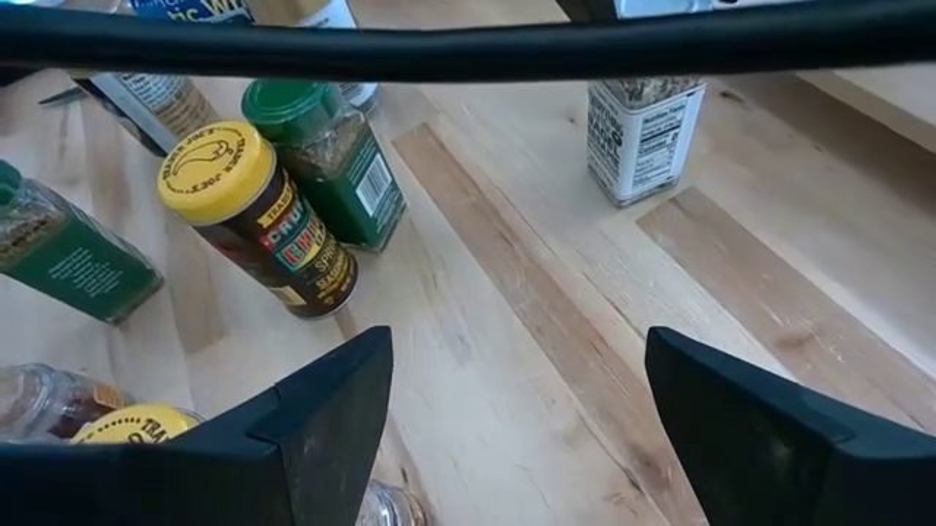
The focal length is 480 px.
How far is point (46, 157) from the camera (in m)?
0.414
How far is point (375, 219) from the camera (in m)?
0.275
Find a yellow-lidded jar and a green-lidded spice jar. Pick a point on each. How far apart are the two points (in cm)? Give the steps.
Yellow-lidded jar: at (148, 422), depth ≈ 14.1 cm
Green-lidded spice jar: at (66, 256), depth ≈ 25.9 cm
Difference in the image plane ≈ 13.8 cm
Depth difference = 25.9 − 14.1 = 11.8 cm
Straight-line distance = √(difference in the image plane² + depth difference²) = √(13.8² + 11.8²) = 18.2 cm
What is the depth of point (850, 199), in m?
0.258
